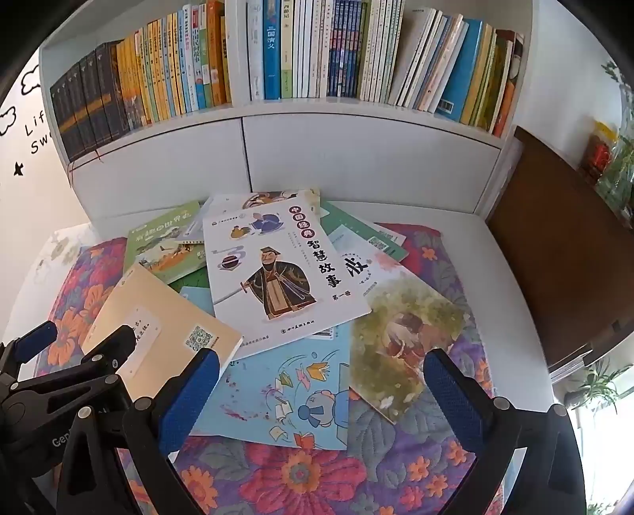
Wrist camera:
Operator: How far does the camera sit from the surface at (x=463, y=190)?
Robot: Approx. 447 mm.
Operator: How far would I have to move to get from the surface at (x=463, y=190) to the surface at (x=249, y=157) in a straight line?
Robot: Approx. 446 mm.
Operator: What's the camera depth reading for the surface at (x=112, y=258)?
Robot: Approx. 327 mm.
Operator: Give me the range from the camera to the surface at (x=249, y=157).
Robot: Approx. 391 mm.
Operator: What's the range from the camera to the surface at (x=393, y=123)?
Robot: Approx. 346 mm.
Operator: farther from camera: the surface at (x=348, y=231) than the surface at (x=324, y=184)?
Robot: No.
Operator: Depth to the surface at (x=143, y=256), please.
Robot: Approx. 319 mm.
